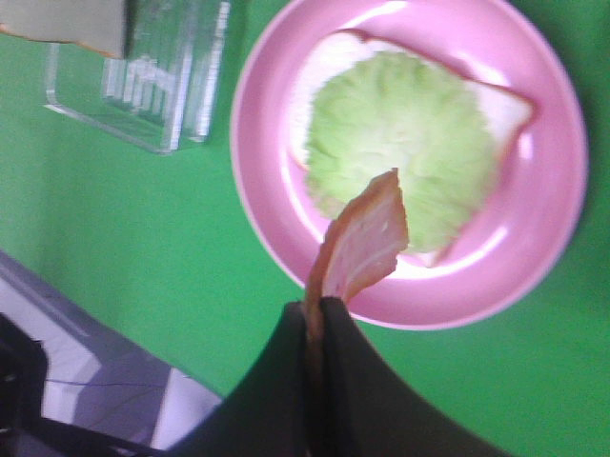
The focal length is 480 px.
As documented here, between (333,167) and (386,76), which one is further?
(333,167)

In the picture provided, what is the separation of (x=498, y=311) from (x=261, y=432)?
260 mm

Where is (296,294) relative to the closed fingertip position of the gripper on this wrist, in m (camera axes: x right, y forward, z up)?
(-0.006, 0.239, -0.032)

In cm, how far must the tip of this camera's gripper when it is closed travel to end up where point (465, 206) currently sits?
17.3

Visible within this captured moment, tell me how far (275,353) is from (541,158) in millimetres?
224

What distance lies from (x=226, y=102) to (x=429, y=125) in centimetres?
16.4

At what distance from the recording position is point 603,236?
26.2 centimetres

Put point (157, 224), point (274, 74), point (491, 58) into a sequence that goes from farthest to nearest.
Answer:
point (157, 224), point (274, 74), point (491, 58)

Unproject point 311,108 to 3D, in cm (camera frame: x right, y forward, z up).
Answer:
(0.4, 29.9, 6.5)

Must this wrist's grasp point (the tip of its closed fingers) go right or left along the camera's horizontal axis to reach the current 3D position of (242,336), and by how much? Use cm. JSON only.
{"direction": "left", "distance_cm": 5.1}

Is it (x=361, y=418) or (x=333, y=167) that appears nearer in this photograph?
(x=361, y=418)

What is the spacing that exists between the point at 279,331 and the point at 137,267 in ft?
1.193

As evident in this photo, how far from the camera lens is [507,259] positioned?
0.896 ft

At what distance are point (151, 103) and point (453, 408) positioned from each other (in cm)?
32.2

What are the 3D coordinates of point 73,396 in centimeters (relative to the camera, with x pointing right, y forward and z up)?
(-43.5, 90.8, -35.1)

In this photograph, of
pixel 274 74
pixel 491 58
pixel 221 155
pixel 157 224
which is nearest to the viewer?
pixel 491 58

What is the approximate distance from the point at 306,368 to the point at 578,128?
20.8 centimetres

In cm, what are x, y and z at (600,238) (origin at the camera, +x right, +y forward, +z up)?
(16.2, 26.3, -1.5)

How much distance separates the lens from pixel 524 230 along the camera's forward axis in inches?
10.60

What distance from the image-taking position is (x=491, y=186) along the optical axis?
0.850 feet

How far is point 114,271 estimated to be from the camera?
0.447 m

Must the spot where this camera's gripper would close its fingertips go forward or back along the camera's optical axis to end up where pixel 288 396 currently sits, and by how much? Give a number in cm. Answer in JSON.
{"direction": "back", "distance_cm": 4.4}

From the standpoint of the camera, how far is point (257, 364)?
0.088 m

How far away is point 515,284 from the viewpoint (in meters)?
0.259

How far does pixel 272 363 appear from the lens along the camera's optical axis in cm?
8.7

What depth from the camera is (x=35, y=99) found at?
461 millimetres

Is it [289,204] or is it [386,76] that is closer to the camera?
[386,76]
